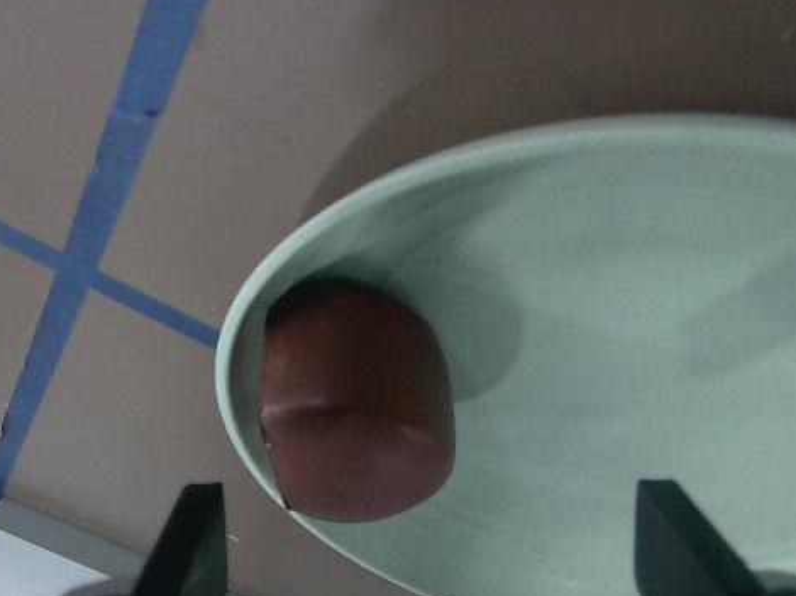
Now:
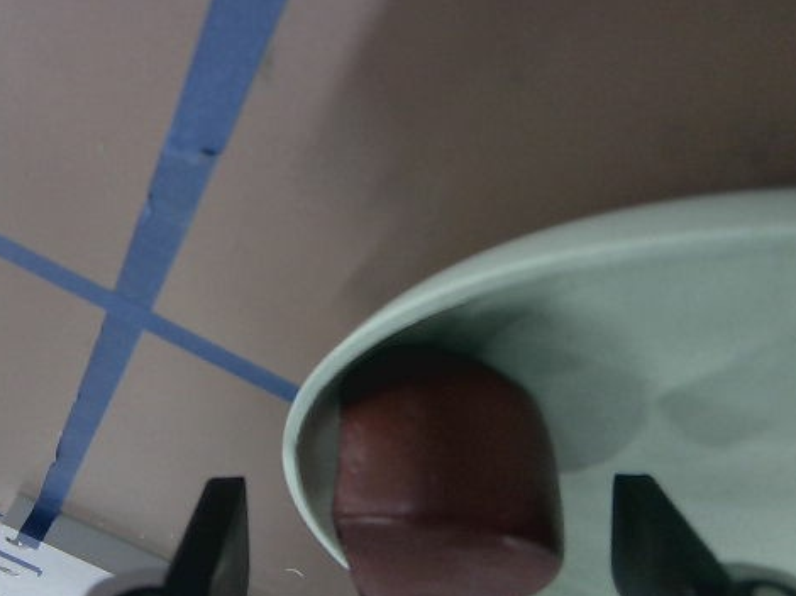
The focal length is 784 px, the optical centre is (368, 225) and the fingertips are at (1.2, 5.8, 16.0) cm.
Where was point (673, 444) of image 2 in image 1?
[546, 363]
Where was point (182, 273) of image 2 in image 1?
[126, 230]
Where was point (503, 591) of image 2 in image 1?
[404, 486]
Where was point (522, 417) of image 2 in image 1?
[418, 335]
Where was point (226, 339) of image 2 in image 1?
[167, 294]
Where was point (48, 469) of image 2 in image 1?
out of view
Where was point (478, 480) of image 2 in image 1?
[377, 379]
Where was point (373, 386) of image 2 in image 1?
[292, 310]
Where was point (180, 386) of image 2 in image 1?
[124, 346]
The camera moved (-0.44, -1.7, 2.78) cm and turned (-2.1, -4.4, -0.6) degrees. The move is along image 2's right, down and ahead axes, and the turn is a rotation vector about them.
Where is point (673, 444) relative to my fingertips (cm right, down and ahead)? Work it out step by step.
Same point in image 1: (546, 363)
Lens distortion: small
Without the rotation = (546, 363) rotated by (2.1, 4.4, 0.6) degrees = (608, 338)
Parallax in y = 338 - 444 = -106 px
Pixels from centre = 338 - 225 = 113 px
Depth = (focal length × move down - pixels from centre × move ahead) / parallax = (784 × (-1.7) - 113 × 2.78) / (-106) = (-1332.8 - 314.14) / (-106) = -1646.94 / (-106) = 15.5 cm
Right of the camera = (x - centre x) × depth / focal length = (673 - 368) × 15.5 / 784 = 6.0 cm
Down from the camera = (y - centre y) × depth / focal length = (444 - 225) × 15.5 / 784 = 4.3 cm
From the fingertips = (right, down, depth) - fingertips = (6.0, 4.3, 15.5) - (1.2, 5.8, 16.0) = (4.8, -1.5, -0.5) cm
Would the fingertips close on that exact spot? maybe
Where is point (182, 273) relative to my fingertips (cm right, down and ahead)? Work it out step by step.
Same point in image 1: (126, 230)
Lens distortion: small
Without the rotation = (126, 230) rotated by (2.1, 4.4, 0.6) degrees = (191, 199)
Parallax in y = 199 - 273 = -74 px
Pixels from centre = 199 - 225 = -26 px
Depth = (focal length × move down - pixels from centre × move ahead) / parallax = (784 × (-1.7) - (-26) × 2.78) / (-74) = (-1332.8 - (-72.28)) / (-74) = -1260.52 / (-74) = 17.0 cm
Right of the camera = (x - centre x) × depth / focal length = (182 - 368) × 17.0 / 784 = -4.0 cm
Down from the camera = (y - centre y) × depth / focal length = (273 - 225) × 17.0 / 784 = 1.0 cm
From the fingertips = (right, down, depth) - fingertips = (-4.0, 1.0, 17.0) - (1.2, 5.8, 16.0) = (-5.2, -4.8, 1.0) cm
Would the fingertips close on that exact spot? no
